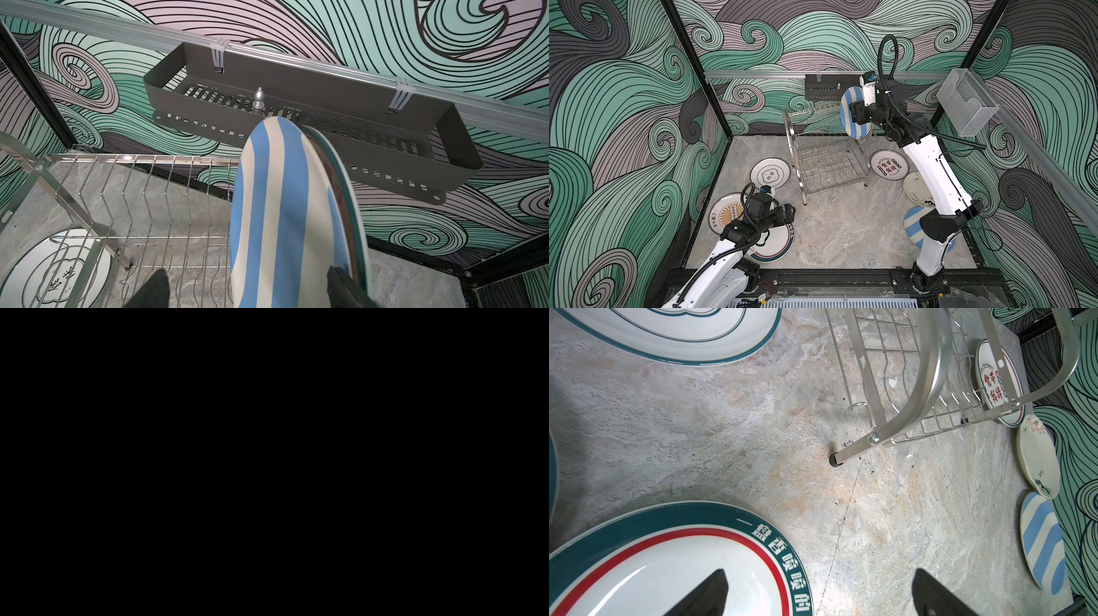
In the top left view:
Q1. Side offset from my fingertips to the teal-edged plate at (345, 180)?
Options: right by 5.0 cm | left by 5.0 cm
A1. right by 5.0 cm

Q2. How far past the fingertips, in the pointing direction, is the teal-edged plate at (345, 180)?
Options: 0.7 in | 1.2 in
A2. 1.2 in

